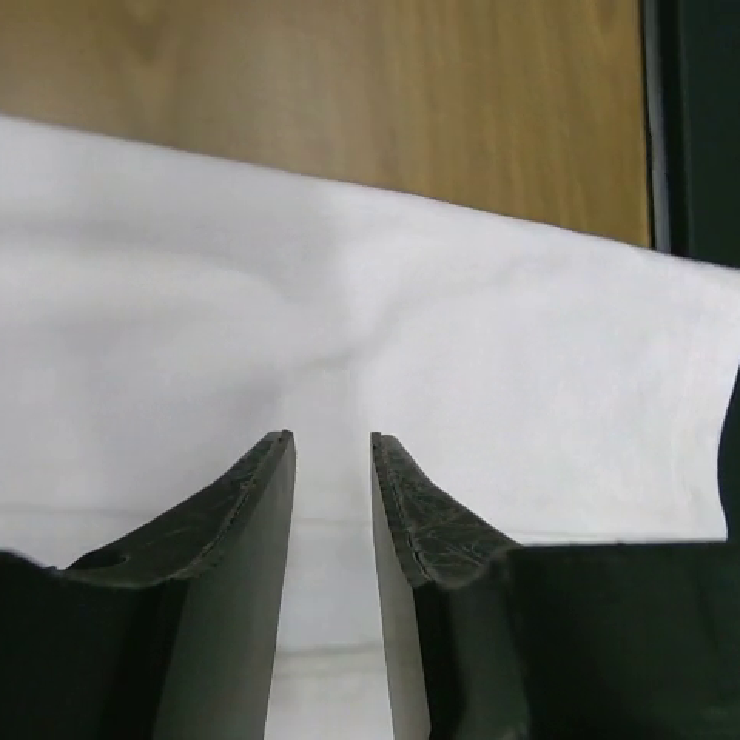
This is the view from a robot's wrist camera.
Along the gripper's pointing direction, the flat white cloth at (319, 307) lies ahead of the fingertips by 6.6 centimeters.
